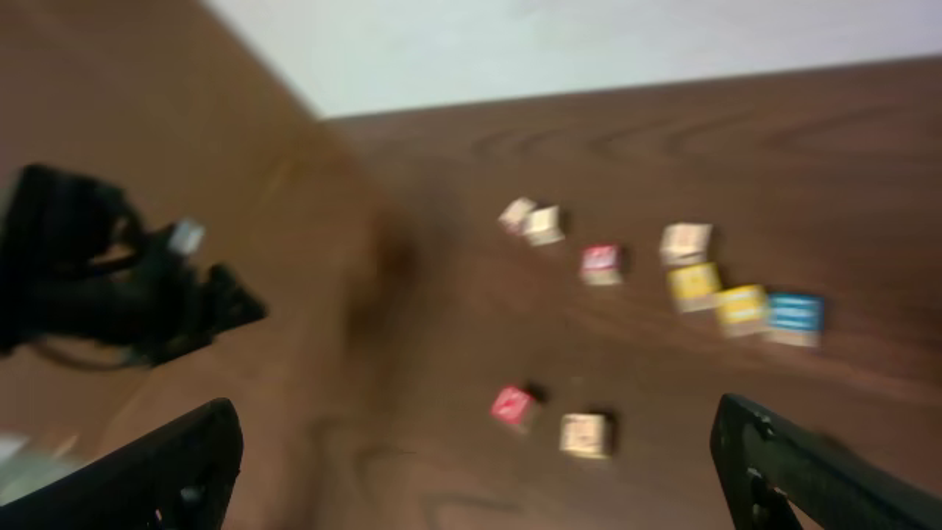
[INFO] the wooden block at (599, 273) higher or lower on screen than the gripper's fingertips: higher
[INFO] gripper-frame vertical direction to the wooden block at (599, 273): down
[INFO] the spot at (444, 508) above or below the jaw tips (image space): below
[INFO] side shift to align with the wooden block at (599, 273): 13.2 cm right
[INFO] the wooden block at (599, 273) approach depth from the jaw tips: 36.5 cm
